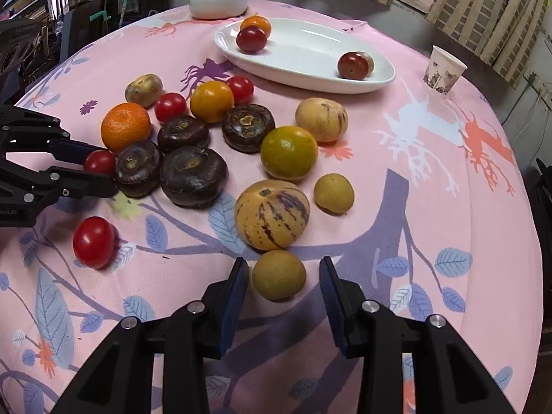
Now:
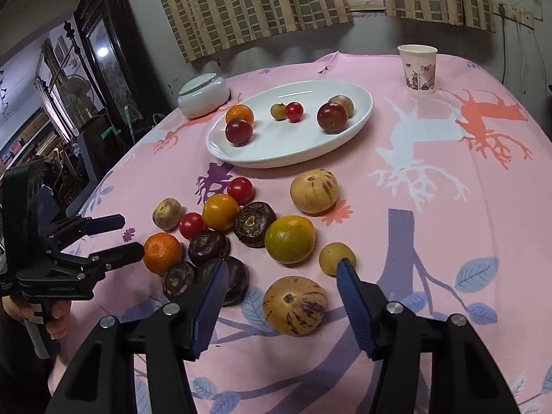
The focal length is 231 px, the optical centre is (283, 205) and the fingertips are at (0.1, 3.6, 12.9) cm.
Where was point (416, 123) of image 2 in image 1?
[424, 112]
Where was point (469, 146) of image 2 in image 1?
[465, 155]
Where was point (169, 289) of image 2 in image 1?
[122, 170]
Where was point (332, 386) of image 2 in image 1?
[302, 337]
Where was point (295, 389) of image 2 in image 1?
[258, 334]
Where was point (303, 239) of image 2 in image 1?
[310, 156]
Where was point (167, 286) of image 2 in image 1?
[120, 166]
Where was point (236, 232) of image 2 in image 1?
[224, 127]
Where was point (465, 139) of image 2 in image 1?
[463, 148]
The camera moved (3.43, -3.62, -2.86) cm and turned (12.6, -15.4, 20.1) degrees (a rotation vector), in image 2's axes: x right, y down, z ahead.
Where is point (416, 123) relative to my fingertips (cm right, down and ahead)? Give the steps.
In image 1: (424, 112)
Lens distortion: noticeable, but triangulation still works here
Corrected for the turn = (424, 112) rotated by (-12.6, 15.4, -20.1) degrees = (467, 97)
Parallax in x = 467 - 416 = 51 px
Pixels from centre = 467 - 283 = 184 px
Depth = (focal length * move right - pixels from centre * move ahead) / parallax = (231 * 3.43 - 184 * (-2.86)) / 51 = (792.33 - (-526.24)) / 51 = 1318.57 / 51 = 25.9 cm
Right of the camera ~ 17.8 cm
Down from the camera ~ -11.0 cm
From the fingertips = (right, down, depth) - fingertips = (17.8, -11.0, 25.9) - (0.1, 3.6, 12.9) = (17.7, -14.6, 13.0) cm
If I closed now, would that point be between the fingertips? no
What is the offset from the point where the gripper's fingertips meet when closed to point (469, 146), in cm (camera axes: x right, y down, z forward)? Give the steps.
In image 1: (465, 155)
Lens distortion: noticeable, but triangulation still works here
Corrected for the turn = (465, 155) rotated by (-12.6, 15.4, -20.1) degrees = (547, 115)
Parallax in x = 547 - 469 = 78 px
Pixels from centre = 547 - 283 = 264 px
Depth = (focal length * move right - pixels from centre * move ahead) / parallax = (231 * 3.43 - 264 * (-2.86)) / 78 = (792.33 - (-755.04)) / 78 = 1547.37 / 78 = 19.8 cm
Right of the camera ~ 21.6 cm
Down from the camera ~ -6.9 cm
From the fingertips = (right, down, depth) - fingertips = (21.6, -6.9, 19.8) - (0.1, 3.6, 12.9) = (21.5, -10.5, 6.9) cm
If I closed now, would that point be between the fingertips? no
